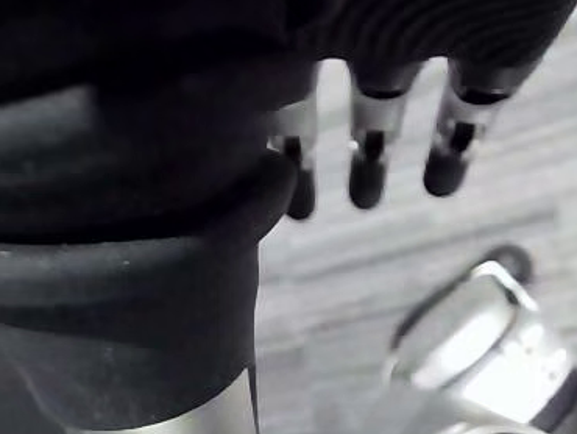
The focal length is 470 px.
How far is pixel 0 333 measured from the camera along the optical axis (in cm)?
6.5

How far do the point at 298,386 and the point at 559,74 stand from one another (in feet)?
1.756

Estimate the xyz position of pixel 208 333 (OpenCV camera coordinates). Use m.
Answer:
(-0.012, 0.017, 0.069)

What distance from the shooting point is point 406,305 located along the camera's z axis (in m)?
0.600

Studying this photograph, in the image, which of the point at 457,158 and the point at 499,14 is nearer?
the point at 499,14

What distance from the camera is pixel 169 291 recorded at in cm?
6.2

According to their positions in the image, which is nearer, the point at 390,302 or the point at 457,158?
the point at 457,158

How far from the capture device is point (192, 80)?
52 mm

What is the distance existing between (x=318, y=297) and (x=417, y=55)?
58.1cm

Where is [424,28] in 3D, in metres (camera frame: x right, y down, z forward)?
(0.023, -0.032, 0.081)

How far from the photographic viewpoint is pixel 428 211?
61.7 centimetres

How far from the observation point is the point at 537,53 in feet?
0.308

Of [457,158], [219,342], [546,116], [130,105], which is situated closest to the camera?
[130,105]

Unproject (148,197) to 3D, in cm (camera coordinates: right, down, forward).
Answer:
(-1.6, -0.2, 5.6)

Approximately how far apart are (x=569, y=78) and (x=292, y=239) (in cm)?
42.1

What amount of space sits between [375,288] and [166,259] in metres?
0.586

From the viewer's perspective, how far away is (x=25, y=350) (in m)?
0.066

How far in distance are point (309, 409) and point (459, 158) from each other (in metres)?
0.547

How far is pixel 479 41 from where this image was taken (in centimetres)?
8.5

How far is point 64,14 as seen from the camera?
4.6 cm

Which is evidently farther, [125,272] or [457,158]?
[457,158]

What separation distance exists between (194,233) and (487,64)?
0.069 m

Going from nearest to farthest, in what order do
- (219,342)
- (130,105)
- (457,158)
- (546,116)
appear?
(130,105) < (219,342) < (457,158) < (546,116)
